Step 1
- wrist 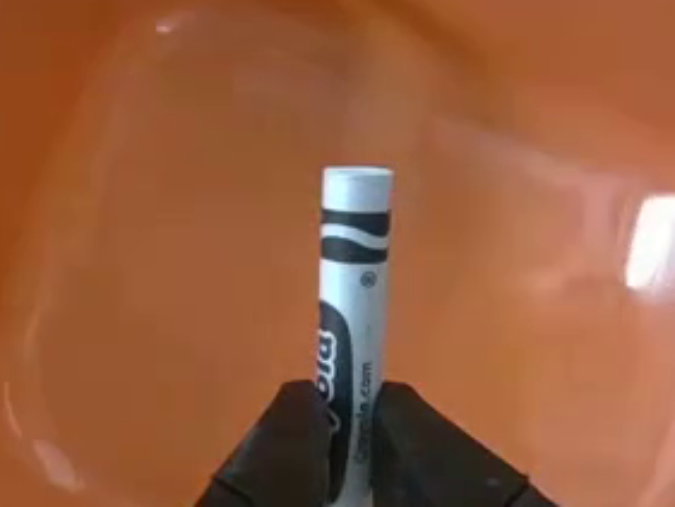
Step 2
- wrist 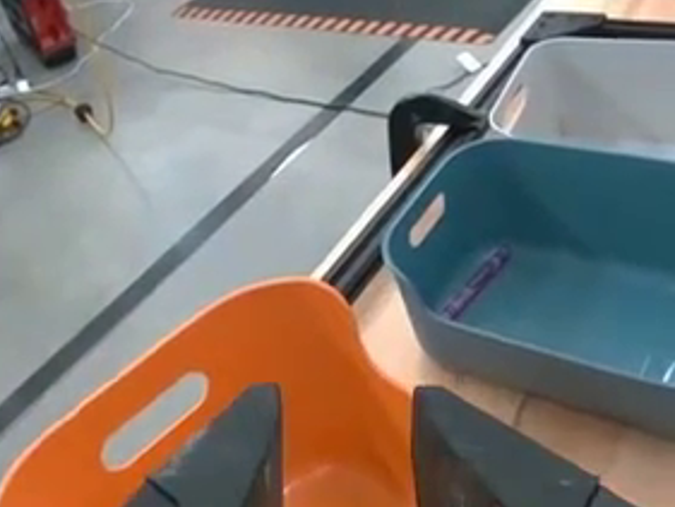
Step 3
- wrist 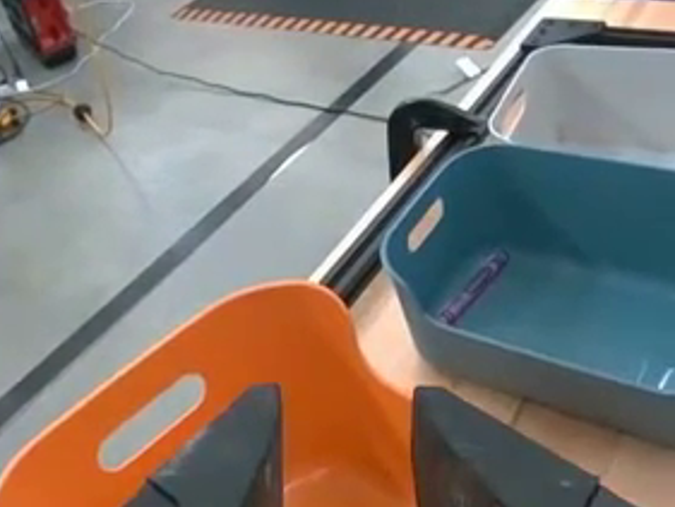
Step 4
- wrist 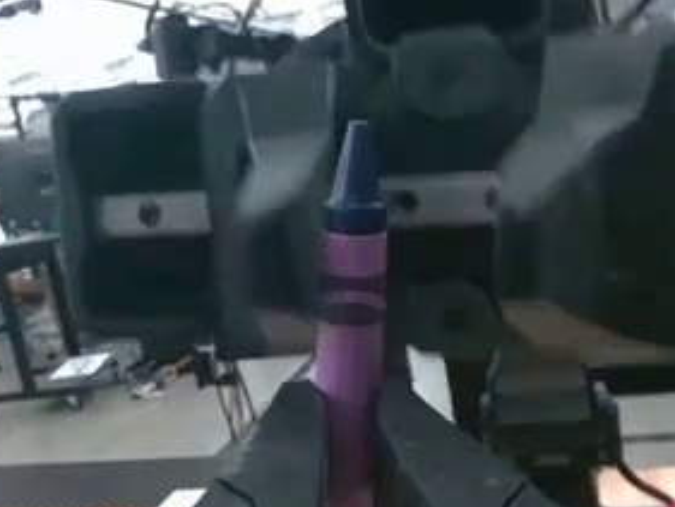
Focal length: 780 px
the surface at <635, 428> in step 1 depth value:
19.9 cm
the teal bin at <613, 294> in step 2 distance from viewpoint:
49.0 cm
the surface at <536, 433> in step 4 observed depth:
53.3 cm
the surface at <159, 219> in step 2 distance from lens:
217.6 cm
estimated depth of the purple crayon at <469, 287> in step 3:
50.9 cm
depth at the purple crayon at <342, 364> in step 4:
10.1 cm
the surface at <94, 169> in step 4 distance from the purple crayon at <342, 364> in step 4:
10.0 cm
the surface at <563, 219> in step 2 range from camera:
50.8 cm
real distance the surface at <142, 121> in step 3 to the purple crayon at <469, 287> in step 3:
235.1 cm
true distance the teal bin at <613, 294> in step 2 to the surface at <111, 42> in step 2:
313.7 cm
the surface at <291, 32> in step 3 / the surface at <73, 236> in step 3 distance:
132.7 cm
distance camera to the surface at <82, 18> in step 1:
19.0 cm
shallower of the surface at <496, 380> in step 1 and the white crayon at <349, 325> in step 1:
the white crayon at <349, 325> in step 1
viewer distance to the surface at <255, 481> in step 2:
7.4 cm
